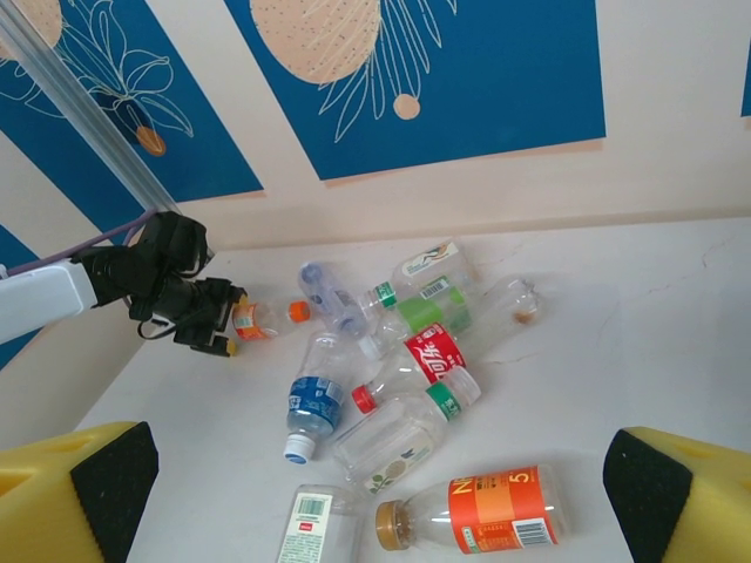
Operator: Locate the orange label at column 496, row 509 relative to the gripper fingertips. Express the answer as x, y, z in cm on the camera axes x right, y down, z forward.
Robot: (9.6, 14.5, 26.6)
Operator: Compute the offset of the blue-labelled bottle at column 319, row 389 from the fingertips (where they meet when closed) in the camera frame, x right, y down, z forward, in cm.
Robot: (-6.2, 8.9, 43.0)
